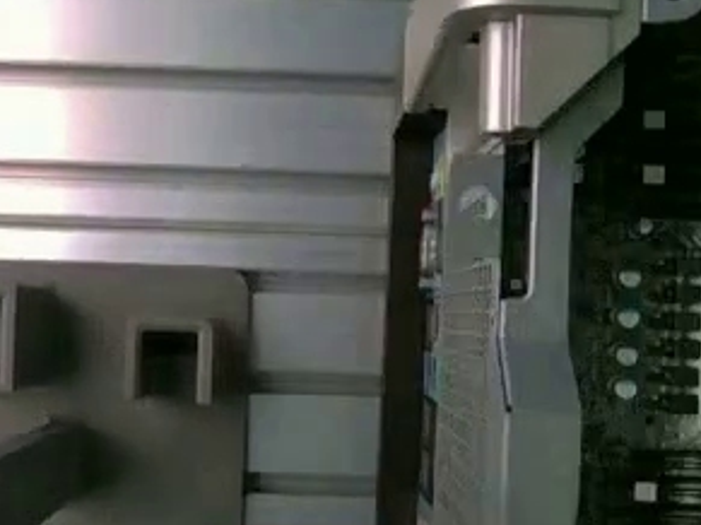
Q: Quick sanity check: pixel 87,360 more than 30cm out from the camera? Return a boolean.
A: true
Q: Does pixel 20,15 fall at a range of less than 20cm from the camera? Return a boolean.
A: false
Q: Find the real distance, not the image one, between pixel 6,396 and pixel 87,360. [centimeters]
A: 3.5
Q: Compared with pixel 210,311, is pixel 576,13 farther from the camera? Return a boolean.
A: false
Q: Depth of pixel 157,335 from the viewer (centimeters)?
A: 34.3
